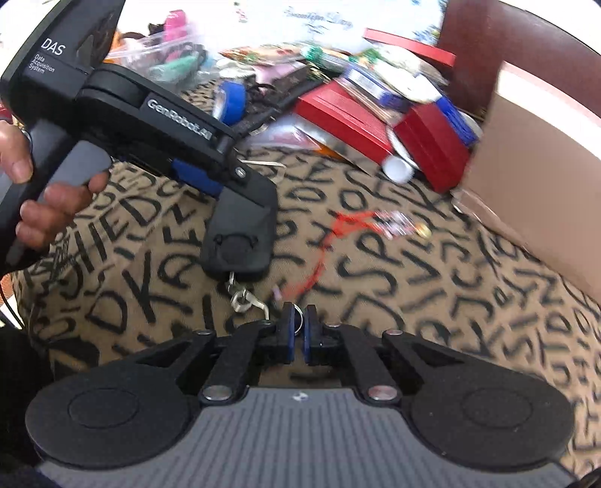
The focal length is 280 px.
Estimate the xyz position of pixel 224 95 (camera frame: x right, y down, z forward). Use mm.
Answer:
(-87, -168, 272)

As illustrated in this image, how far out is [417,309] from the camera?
167 mm

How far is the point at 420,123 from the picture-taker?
0.219 metres

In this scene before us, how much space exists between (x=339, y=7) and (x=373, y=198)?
422 millimetres

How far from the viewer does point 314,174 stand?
257 mm

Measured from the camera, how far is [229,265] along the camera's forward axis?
16.7 centimetres

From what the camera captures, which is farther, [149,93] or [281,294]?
[281,294]

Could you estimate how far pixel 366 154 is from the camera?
0.810 ft

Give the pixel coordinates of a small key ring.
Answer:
[299, 319]

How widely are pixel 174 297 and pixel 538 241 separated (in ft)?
0.966

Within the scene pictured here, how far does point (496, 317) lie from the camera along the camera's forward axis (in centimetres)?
15.7

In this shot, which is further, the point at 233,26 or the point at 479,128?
the point at 233,26

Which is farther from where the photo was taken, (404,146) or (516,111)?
(404,146)

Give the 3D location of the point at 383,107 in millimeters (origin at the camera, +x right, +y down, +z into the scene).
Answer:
(81, -139, 248)

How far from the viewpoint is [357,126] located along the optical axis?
0.239 m

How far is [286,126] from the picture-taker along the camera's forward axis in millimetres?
275

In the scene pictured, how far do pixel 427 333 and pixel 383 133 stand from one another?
188mm

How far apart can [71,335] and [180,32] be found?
2.488 feet
